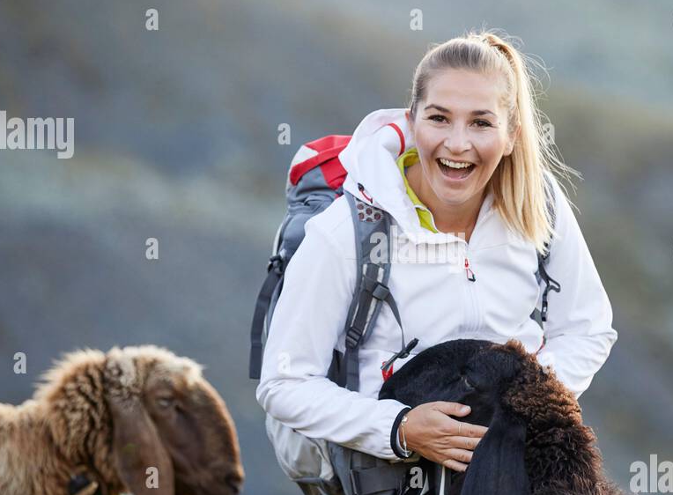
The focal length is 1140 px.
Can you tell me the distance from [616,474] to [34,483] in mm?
8778

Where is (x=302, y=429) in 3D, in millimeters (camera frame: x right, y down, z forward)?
(-107, 575, 3611)

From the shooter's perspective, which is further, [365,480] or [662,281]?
[662,281]

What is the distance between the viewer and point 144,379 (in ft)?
19.3

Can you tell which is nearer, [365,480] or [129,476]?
[365,480]

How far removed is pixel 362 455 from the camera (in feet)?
12.3

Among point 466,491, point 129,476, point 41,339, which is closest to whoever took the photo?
point 466,491

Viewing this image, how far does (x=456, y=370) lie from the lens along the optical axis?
3.67 metres

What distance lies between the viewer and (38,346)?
43.4 ft

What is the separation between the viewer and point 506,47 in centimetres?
394

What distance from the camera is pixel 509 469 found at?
3462mm

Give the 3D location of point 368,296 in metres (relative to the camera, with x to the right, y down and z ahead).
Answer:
(0.10, 0.16, 3.67)

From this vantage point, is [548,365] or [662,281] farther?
[662,281]

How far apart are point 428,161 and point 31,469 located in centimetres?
307

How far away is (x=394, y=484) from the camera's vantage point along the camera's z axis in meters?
3.70

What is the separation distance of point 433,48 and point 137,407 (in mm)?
2722

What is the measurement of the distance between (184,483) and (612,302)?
929cm

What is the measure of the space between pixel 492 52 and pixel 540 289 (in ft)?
2.72

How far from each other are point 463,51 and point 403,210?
575 mm

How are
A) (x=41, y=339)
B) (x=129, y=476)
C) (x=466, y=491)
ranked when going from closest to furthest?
1. (x=466, y=491)
2. (x=129, y=476)
3. (x=41, y=339)

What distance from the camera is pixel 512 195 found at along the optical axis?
383 centimetres

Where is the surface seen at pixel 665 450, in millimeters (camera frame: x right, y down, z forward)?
(3915, 2416, 13315)

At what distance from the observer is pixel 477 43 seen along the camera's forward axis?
383 cm
